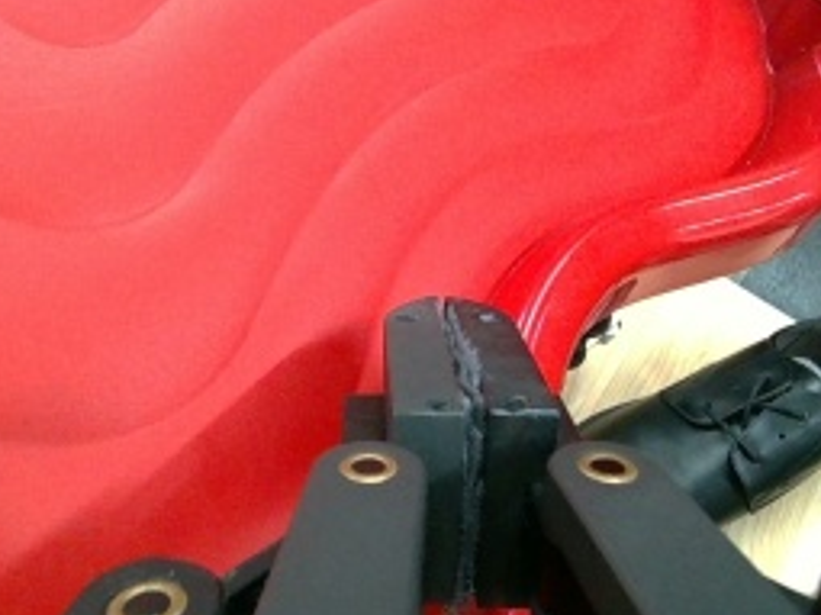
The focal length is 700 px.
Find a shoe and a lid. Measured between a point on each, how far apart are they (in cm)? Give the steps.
Shoe: pixel (787, 404), depth ≈ 39.5 cm
Lid: pixel (94, 284), depth ≈ 11.9 cm
Difference across the image ≈ 28.5 cm
Depth difference = 39.5 − 11.9 = 27.6 cm
Total distance = √(difference across the image² + depth difference²) = √(28.5² + 27.6²) = 39.7 cm
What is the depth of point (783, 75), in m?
0.181
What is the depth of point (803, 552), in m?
0.452
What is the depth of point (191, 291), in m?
0.125
